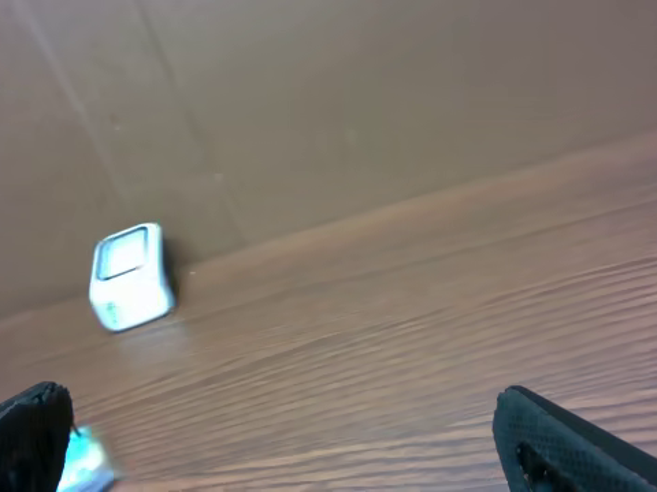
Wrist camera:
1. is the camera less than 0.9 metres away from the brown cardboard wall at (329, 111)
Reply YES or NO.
YES
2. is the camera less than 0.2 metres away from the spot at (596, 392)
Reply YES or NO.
NO
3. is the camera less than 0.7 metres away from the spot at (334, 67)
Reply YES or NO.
YES
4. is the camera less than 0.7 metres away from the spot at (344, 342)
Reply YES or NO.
YES
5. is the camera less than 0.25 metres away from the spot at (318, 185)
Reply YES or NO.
NO
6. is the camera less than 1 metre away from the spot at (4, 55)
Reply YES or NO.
YES
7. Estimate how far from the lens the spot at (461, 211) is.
It's roughly 0.536 metres from the lens.
